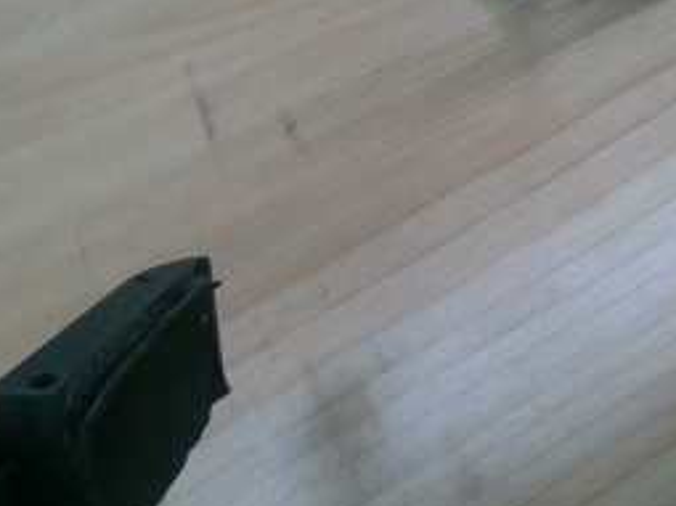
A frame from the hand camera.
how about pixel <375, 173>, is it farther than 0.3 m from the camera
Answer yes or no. no
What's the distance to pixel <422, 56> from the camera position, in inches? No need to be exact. 6 in
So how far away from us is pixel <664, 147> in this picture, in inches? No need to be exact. 5 in
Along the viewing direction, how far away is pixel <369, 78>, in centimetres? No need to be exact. 17 cm
